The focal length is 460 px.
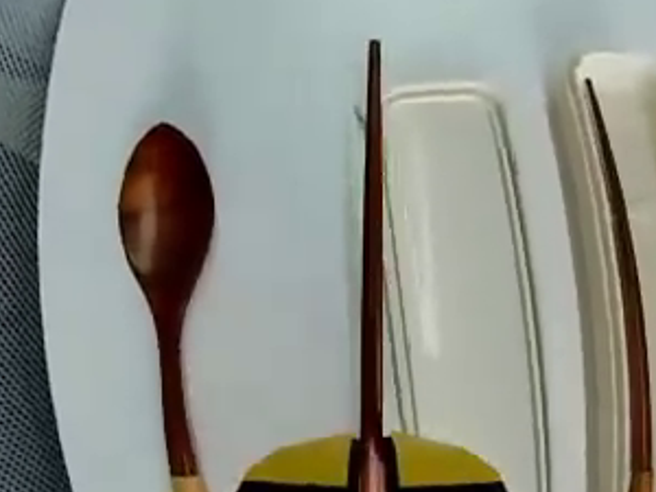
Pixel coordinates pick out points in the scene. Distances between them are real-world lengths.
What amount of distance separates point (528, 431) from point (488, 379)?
0.028 meters

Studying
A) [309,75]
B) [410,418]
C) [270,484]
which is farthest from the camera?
[309,75]

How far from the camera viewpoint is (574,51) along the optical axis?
178 mm

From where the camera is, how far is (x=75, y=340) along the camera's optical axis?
0.172 meters

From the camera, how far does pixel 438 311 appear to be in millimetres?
165

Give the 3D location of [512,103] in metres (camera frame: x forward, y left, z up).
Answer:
(0.176, -0.076, 0.059)

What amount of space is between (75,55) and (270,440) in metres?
0.198

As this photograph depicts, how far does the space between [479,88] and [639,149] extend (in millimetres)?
75

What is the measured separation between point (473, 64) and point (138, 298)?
168 mm

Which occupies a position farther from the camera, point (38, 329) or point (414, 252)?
point (38, 329)

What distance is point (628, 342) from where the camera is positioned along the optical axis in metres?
0.155

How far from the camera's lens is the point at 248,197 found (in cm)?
17.6

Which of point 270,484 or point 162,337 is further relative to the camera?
point 162,337

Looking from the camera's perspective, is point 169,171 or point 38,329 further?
point 38,329

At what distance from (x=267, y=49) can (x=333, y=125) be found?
0.154 feet

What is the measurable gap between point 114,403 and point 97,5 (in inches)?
7.59

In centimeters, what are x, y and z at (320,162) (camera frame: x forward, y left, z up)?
(17.6, 0.3, 3.2)

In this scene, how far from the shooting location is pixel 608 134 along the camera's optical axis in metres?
0.162

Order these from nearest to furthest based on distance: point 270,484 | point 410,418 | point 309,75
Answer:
point 270,484 → point 410,418 → point 309,75

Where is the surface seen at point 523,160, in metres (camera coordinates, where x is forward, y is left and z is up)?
(0.171, -0.078, 0.034)

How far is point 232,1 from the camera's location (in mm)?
190

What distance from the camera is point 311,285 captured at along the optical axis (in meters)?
0.170

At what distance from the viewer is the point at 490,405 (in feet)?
0.521
